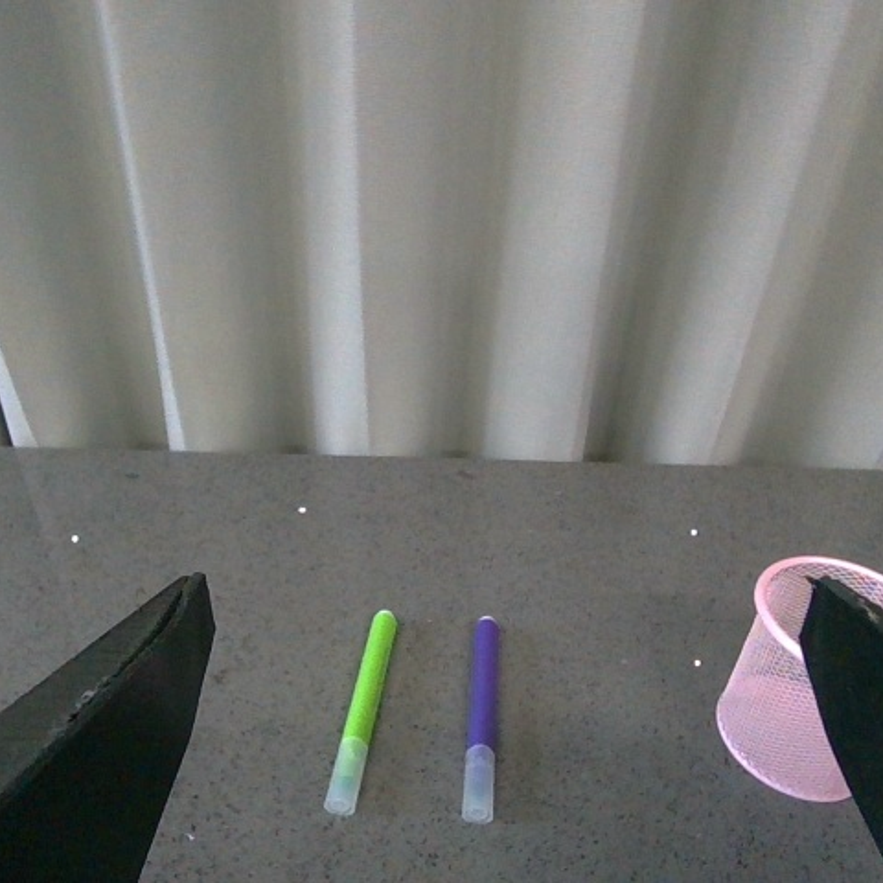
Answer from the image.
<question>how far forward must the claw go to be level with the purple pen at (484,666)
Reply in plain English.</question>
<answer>I'd say 23.9 centimeters.</answer>
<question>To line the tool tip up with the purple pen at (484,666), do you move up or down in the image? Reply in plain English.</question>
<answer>Down.</answer>
